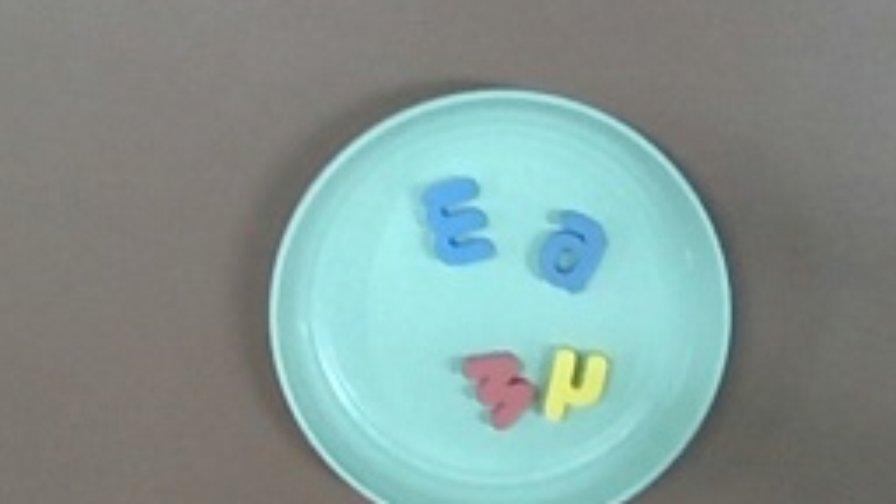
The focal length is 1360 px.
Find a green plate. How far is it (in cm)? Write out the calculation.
Pixel: (379, 320)
Endpoints: (271, 315), (729, 315)
Span in pixels = 729 - 271 = 458 px
Physical span: about 20.0 cm
Distance = focal length * physical span / span in pixels = 1360 * 20.0 / 458 = 59.4 cm
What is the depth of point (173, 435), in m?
0.627
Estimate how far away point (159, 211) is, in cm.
60.9
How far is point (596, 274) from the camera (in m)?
0.608
